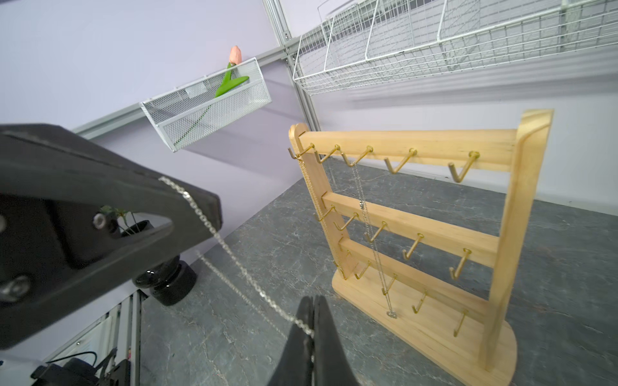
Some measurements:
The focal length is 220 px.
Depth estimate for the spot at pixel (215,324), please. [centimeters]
43.3 centimeters
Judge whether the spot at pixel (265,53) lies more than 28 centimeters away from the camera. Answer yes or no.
Yes
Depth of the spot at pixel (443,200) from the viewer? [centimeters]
47.4 centimeters
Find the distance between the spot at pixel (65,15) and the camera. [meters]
0.433 meters
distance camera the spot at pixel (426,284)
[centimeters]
25.8 centimeters
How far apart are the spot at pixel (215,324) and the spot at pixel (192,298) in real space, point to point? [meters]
0.120 meters
